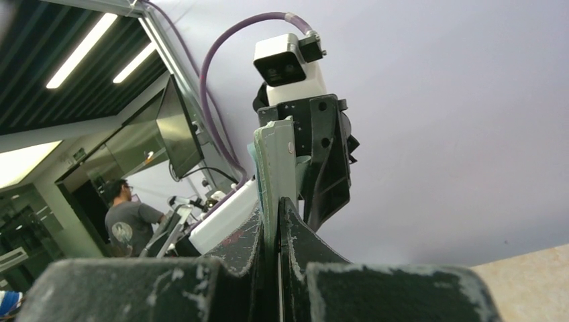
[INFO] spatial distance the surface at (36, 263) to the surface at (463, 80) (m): 5.65
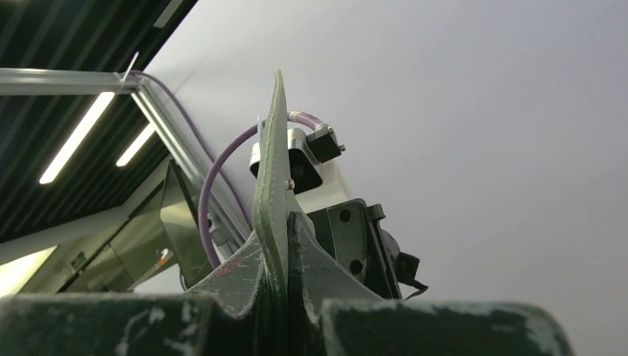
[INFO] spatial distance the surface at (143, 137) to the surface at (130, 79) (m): 3.21
